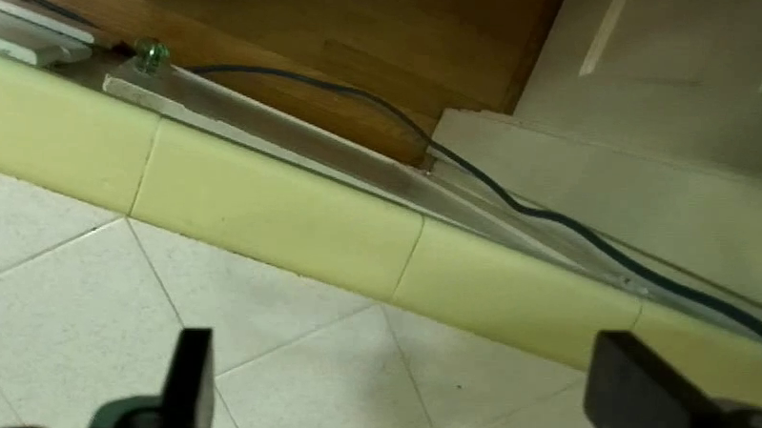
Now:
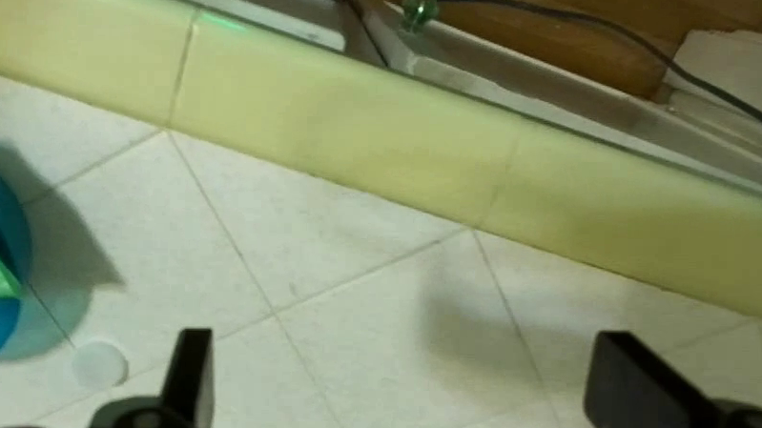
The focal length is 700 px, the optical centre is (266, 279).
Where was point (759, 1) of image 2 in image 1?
[498, 86]
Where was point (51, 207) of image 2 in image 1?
out of view
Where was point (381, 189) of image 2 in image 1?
[33, 176]
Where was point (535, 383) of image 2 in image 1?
hidden
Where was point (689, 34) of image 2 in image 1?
[444, 112]
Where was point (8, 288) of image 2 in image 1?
out of view
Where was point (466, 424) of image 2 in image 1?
hidden
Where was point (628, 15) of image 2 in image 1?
[393, 93]
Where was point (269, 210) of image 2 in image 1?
out of view
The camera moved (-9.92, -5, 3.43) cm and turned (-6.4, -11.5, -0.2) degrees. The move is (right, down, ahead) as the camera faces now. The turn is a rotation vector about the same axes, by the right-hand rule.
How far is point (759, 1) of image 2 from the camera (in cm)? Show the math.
Match in image 1: (498, 86)
Lens distortion: small
With the camera's turn undone = (498, 86) rotated by (6.4, 11.5, 0.2) degrees = (682, -24)
Shift in x = 682 − 759 = -77 px
Pixels from centre = 682 − 266 = 416 px
Depth = (focal length × move right − pixels from centre × move ahead) / shift = (700 × (-9.92) − 416 × 3.43) / (-77) = (-6944 − 1426.88) / (-77) = -8370.88 / (-77) = 108.7 cm
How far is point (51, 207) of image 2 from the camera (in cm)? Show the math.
Match in image 1: out of view, so can't triangulate
Estimated depth ≈ 34.6 cm
